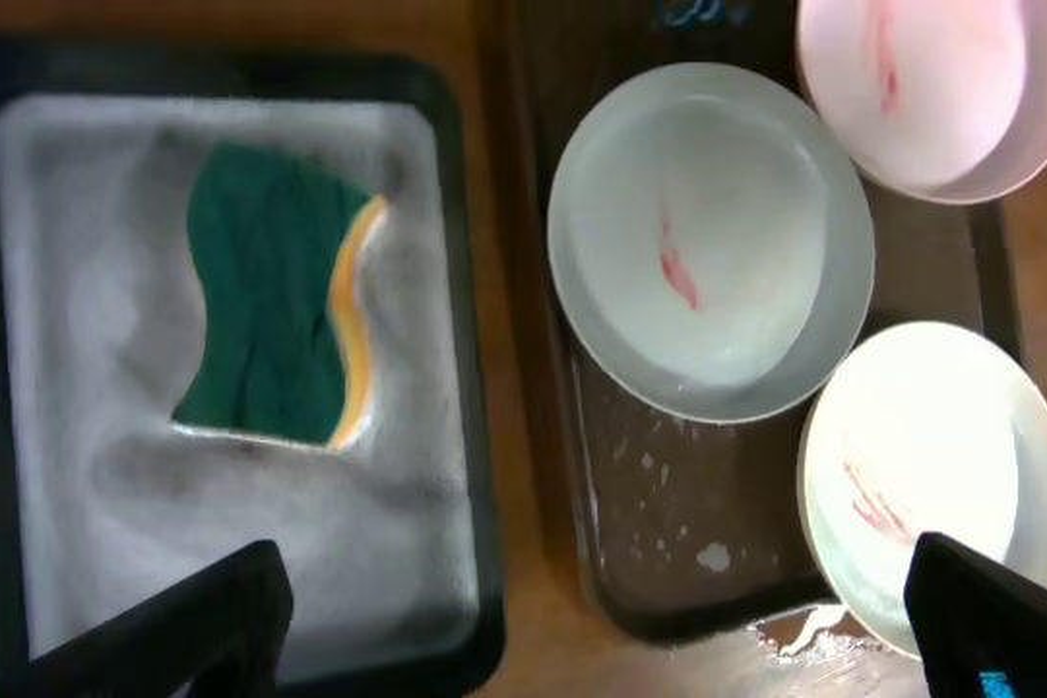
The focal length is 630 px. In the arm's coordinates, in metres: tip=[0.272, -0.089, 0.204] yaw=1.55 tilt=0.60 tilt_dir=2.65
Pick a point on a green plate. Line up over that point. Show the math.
Green plate: pixel (708, 245)
Where the gripper would land: (470, 449)
Offset right in the image ~ 0.125 m
Offset up in the image ~ 0.108 m
Image right, in the arm's axes = (cos(yaw), sin(yaw)) = (cos(1.55), sin(1.55)) = (0.021, 1.000)
Image up, in the arm's axes = (-sin(yaw), cos(yaw)) = (-1.000, 0.021)
Move = offset right * image right + offset up * image up = 0.125 * (0.021, 1.000) + 0.108 * (-1.000, 0.021) = (-0.105, 0.127) m
New position = tip + move = (0.272, -0.089) + (-0.105, 0.127) = (0.167, 0.038) m
Distance to move = sqrt((-0.105)**2 + 0.127**2) = 0.165 m
Lined up before moving (within 0.02 m)? 0.165 >= 0.02, so no
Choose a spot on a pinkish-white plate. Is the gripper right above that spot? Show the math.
Pinkish-white plate: pixel (943, 88)
Where the gripper would land: (470, 449)
Offset right in the image ~ 0.291 m
Offset up in the image ~ 0.224 m
Image right, in the arm's axes = (cos(yaw), sin(yaw)) = (cos(1.55), sin(1.55)) = (0.021, 1.000)
Image up, in the arm's axes = (-sin(yaw), cos(yaw)) = (-1.000, 0.021)
Move = offset right * image right + offset up * image up = 0.291 * (0.021, 1.000) + 0.224 * (-1.000, 0.021) = (-0.218, 0.296) m
New position = tip + move = (0.272, -0.089) + (-0.218, 0.296) = (0.054, 0.207) m
Distance to move = sqrt((-0.218)**2 + 0.296**2) = 0.368 m
Lined up (within 0.02 m)? 0.368 >= 0.02, so no
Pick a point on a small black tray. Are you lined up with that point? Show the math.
Small black tray: pixel (470, 388)
Where the gripper would land: (470, 449)
Offset right in the image ~ -0.001 m
Offset up in the image ~ 0.029 m
Image right, in the arm's axes = (cos(yaw), sin(yaw)) = (cos(1.55), sin(1.55)) = (0.021, 1.000)
Image up, in the arm's axes = (-sin(yaw), cos(yaw)) = (-1.000, 0.021)
Move = offset right * image right + offset up * image up = -0.001 * (0.021, 1.000) + 0.029 * (-1.000, 0.021) = (-0.029, 0.000) m
New position = tip + move = (0.272, -0.089) + (-0.029, 0.000) = (0.243, -0.089) m
Distance to move = sqrt((-0.029)**2 + 0.000**2) = 0.029 m
Lined up (within 0.02 m)? 0.029 >= 0.02, so no
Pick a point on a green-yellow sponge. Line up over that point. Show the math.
Green-yellow sponge: pixel (282, 291)
Where the gripper would land: (470, 449)
Offset right in the image ~ -0.079 m
Offset up in the image ~ 0.067 m
Image right, in the arm's axes = (cos(yaw), sin(yaw)) = (cos(1.55), sin(1.55)) = (0.021, 1.000)
Image up, in the arm's axes = (-sin(yaw), cos(yaw)) = (-1.000, 0.021)
Move = offset right * image right + offset up * image up = -0.079 * (0.021, 1.000) + 0.067 * (-1.000, 0.021) = (-0.069, -0.078) m
New position = tip + move = (0.272, -0.089) + (-0.069, -0.078) = (0.203, -0.167) m
Distance to move = sqrt((-0.069)**2 + (-0.078)**2) = 0.104 m
Lined up before moving (within 0.02 m)? 0.104 >= 0.02, so no
